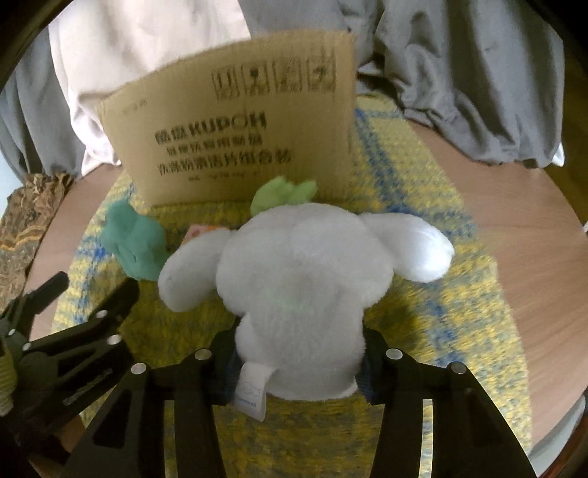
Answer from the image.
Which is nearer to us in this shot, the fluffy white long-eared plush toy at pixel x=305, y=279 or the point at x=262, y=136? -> fluffy white long-eared plush toy at pixel x=305, y=279
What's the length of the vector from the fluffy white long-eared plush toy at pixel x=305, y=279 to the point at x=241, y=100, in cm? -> 13.2
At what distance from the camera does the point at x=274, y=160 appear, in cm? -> 17.3
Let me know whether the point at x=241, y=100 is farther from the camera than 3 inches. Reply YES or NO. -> YES
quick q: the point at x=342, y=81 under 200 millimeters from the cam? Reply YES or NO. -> YES
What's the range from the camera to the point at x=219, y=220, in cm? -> 20.9
